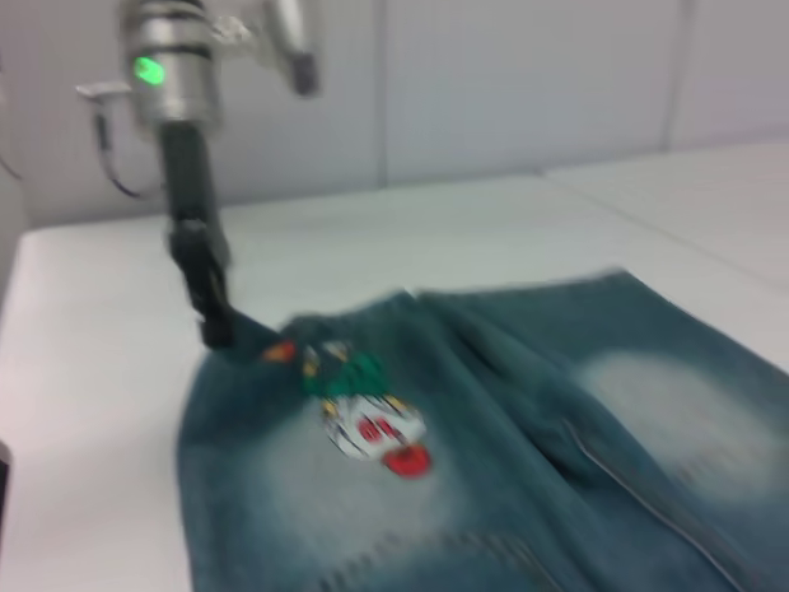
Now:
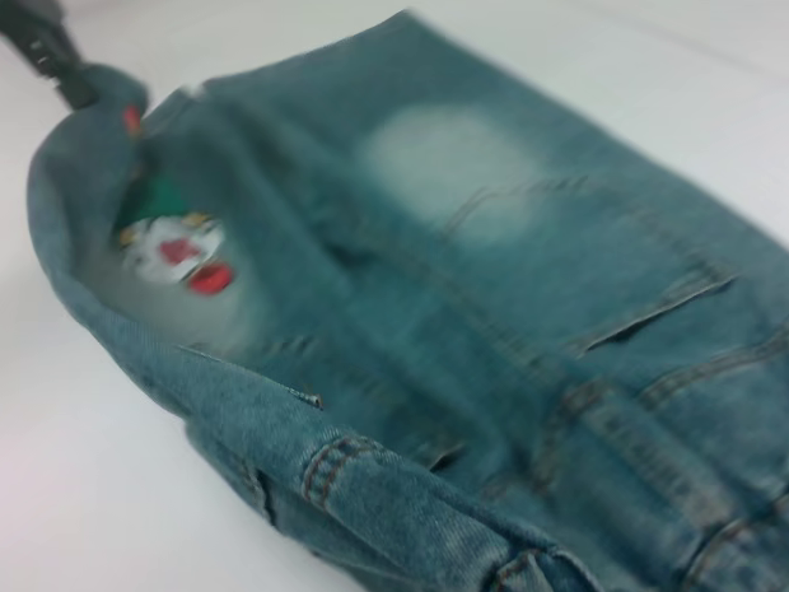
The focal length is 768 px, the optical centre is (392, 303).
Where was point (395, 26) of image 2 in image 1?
[614, 280]
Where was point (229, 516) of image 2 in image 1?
out of view
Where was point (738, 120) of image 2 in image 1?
out of view
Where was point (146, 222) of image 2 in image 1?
[348, 398]
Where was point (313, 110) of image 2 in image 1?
[526, 335]
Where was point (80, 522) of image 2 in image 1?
out of view
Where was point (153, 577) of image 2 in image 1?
out of view
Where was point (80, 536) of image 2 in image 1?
out of view
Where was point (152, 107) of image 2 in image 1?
[365, 300]
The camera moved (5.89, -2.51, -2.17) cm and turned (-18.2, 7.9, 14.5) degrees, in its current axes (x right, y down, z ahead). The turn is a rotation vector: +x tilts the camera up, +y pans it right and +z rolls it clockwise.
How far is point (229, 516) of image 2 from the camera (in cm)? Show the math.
Same point in image 1: out of view, so can't triangulate
Depth by eye ≈ 32.5 cm
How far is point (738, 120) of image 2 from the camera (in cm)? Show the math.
Same point in image 1: out of view, so can't triangulate
Depth by eye ≈ 46.6 cm
